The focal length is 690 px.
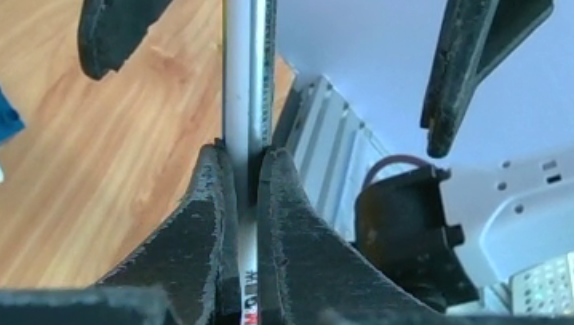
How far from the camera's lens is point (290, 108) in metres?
0.69

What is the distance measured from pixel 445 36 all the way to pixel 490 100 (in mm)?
638

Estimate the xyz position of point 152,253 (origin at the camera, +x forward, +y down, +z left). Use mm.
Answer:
(91, 12, 18)

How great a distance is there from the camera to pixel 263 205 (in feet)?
0.37

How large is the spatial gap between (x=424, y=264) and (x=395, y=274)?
0.02 m

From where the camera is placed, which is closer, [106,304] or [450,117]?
[106,304]

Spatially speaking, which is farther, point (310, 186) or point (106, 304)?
point (310, 186)

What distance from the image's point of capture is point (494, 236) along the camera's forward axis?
1.372ft

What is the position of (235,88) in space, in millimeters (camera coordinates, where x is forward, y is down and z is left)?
(131, -14, 10)

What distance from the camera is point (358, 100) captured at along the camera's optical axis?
2.552 ft

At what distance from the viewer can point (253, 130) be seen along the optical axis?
13.4 cm

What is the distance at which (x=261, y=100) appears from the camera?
5.20 inches

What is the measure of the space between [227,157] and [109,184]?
1.044 feet

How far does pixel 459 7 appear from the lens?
0.415ft

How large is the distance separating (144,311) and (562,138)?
0.77m

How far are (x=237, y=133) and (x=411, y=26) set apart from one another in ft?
2.00

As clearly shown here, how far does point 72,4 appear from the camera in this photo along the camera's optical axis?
18.94 inches

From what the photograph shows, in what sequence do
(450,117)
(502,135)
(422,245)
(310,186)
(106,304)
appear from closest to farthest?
1. (106,304)
2. (450,117)
3. (422,245)
4. (310,186)
5. (502,135)

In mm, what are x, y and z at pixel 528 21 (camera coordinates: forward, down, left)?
(172, -35, -60)

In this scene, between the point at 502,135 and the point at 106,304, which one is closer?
the point at 106,304

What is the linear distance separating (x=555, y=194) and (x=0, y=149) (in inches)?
12.47

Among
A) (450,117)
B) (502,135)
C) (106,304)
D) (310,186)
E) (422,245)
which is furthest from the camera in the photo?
(502,135)

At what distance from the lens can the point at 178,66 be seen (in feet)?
1.81
